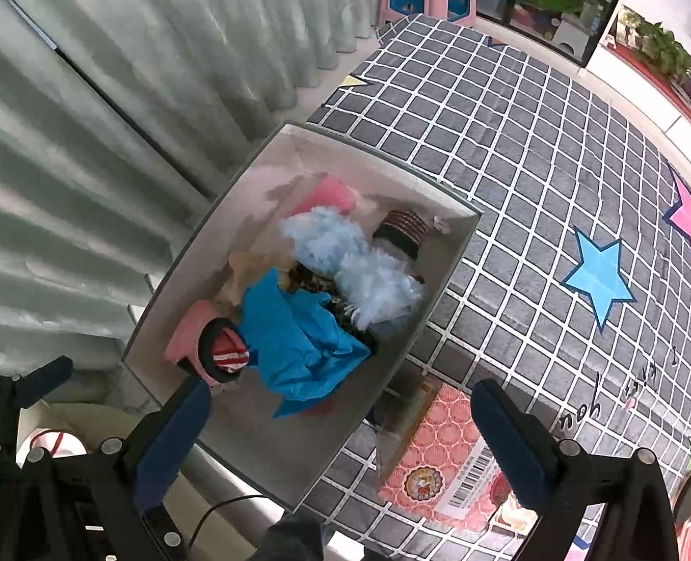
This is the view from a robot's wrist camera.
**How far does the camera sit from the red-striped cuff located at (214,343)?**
8.9 in.

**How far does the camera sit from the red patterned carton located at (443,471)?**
5.5 in.

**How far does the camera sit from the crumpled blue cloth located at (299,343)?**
7.5 in.

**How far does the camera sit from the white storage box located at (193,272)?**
10.4 in.

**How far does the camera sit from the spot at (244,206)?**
11.2 in.

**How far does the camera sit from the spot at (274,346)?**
7.7 in.

